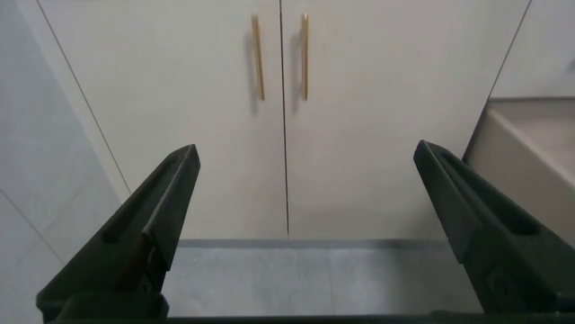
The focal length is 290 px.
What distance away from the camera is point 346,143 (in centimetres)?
63.7

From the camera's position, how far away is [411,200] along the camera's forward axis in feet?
2.428

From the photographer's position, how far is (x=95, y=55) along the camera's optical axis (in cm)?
52.8

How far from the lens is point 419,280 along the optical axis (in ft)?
2.768

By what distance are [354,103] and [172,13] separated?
35.9cm

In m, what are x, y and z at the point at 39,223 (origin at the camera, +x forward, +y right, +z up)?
(0.532, -0.454, -0.105)

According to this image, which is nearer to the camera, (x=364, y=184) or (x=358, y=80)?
(x=358, y=80)

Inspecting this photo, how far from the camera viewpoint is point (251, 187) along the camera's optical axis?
723 millimetres

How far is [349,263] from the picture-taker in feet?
2.926

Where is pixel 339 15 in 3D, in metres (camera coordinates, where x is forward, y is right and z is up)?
(0.479, 0.086, 0.248)

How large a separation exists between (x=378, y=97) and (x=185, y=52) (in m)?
0.369

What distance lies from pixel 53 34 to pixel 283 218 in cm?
61.5

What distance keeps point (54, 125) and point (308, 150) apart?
1.656 feet

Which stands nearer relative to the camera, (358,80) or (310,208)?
(358,80)

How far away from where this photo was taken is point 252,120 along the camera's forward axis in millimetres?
605

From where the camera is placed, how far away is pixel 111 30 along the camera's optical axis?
1.639ft

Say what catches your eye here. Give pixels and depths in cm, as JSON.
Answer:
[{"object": "double cabinet doors", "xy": [359, 117], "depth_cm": 59.7}]

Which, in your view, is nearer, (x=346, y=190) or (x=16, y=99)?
(x=16, y=99)
